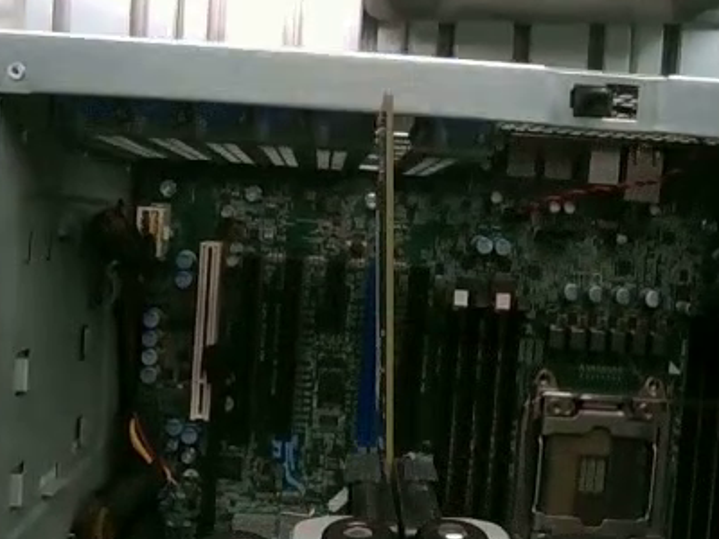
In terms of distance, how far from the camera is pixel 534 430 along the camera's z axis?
0.357m

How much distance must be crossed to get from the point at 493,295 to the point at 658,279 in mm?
88

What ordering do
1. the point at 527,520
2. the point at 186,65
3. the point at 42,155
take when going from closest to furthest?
the point at 186,65 → the point at 42,155 → the point at 527,520

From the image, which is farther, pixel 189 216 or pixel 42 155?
pixel 189 216

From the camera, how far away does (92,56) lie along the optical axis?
193mm

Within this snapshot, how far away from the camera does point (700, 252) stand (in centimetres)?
35.9

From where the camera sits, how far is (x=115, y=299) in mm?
320

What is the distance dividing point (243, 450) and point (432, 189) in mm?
160

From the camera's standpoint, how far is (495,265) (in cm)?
35.4

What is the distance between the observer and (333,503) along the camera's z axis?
0.347 meters

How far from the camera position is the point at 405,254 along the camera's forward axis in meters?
0.352

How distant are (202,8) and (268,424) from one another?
0.213m

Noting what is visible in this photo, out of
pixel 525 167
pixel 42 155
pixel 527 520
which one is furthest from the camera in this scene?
pixel 527 520

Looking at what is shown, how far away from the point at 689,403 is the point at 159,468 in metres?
0.260

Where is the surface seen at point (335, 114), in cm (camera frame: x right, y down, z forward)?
(-0.8, -5.1, 23.0)

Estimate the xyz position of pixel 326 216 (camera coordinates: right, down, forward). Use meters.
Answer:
(-0.017, -0.026, 0.349)

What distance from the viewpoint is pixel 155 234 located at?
318 mm

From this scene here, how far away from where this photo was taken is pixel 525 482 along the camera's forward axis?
14.12 inches

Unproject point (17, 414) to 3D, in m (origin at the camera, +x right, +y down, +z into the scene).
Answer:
(-0.112, 0.047, 0.228)

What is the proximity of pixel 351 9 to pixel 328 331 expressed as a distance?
0.538 feet

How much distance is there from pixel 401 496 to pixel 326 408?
22.5 centimetres

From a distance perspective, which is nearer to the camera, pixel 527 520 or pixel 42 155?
pixel 42 155

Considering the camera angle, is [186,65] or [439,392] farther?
[439,392]
